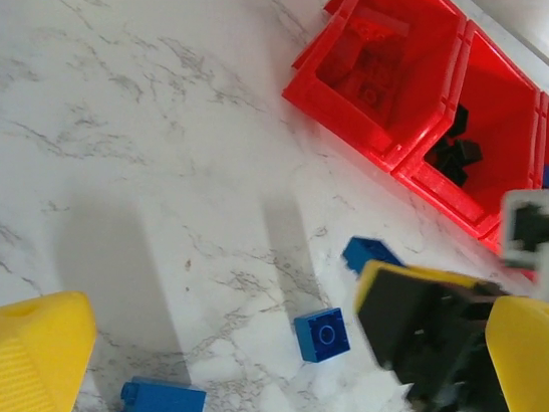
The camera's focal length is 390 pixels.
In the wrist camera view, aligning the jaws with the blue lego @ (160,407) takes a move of seven centimetres left and fourteen centimetres down.
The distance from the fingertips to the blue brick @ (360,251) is nineteen centimetres.
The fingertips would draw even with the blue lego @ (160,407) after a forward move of six centimetres.
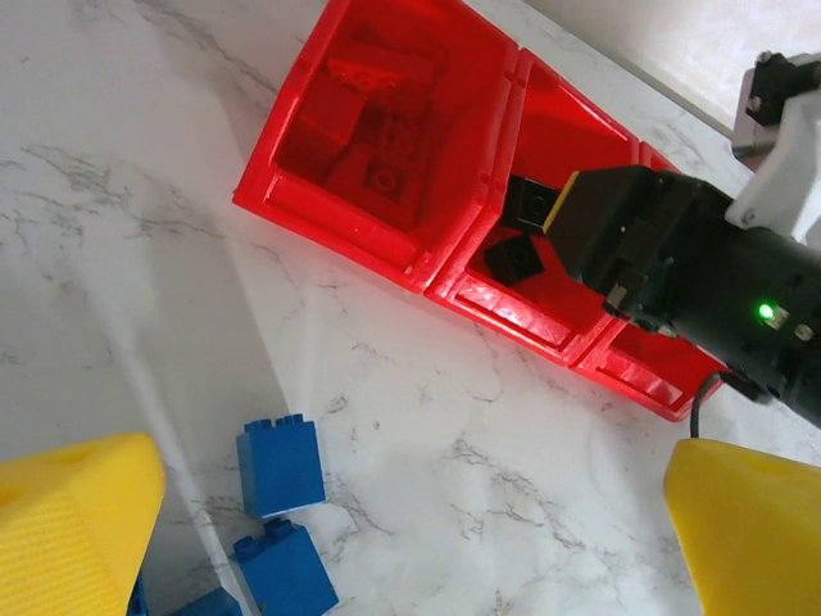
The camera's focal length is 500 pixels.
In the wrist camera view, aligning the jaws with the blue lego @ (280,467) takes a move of six centimetres left and eleven centimetres down.
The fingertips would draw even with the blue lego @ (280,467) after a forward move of ten centimetres.
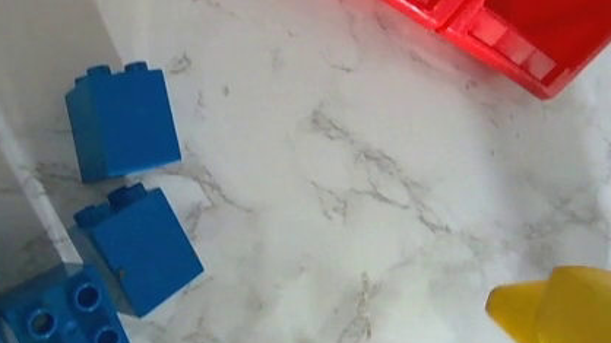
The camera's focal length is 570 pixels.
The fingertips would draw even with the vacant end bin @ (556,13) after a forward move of thirty-two centimetres.
